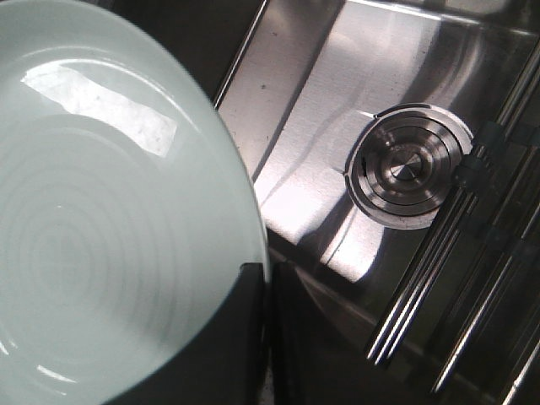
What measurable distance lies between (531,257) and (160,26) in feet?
1.37

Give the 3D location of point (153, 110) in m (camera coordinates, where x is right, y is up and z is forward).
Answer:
(-0.042, 0.029, 0.151)

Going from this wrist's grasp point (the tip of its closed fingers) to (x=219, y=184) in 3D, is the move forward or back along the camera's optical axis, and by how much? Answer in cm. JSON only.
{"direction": "forward", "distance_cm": 2.5}

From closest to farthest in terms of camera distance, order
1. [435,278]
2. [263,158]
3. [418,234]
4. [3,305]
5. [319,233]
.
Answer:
[3,305] → [435,278] → [418,234] → [319,233] → [263,158]

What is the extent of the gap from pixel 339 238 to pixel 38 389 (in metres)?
0.36

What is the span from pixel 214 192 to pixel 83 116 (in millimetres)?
61

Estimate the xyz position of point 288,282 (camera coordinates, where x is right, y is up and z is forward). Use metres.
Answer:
(0.005, -0.023, 0.102)

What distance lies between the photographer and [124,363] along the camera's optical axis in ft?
0.52

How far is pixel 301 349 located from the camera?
74 mm

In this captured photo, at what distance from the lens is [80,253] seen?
16.3 cm

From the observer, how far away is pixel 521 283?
35.5cm

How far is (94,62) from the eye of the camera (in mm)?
153

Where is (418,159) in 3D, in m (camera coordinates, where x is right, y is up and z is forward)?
(0.160, 0.033, 0.450)

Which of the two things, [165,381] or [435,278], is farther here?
[435,278]

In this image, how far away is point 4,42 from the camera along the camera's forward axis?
0.505ft

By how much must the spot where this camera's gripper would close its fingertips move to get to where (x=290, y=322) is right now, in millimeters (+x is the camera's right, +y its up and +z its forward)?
(4, 3, -36)

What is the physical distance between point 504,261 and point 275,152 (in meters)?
0.31

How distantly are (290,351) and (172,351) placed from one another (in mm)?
89

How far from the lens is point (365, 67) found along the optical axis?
1.627ft

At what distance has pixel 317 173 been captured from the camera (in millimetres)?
501

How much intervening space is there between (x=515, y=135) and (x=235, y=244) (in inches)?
8.68

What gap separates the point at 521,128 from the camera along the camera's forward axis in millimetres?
267

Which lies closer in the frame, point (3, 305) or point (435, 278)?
point (3, 305)

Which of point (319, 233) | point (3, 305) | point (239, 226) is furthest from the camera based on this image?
point (319, 233)

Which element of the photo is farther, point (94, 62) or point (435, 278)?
point (435, 278)

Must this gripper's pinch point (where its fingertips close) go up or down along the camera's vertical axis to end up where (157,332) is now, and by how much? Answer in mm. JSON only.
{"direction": "down", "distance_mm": 22}

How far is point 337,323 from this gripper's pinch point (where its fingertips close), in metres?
0.37
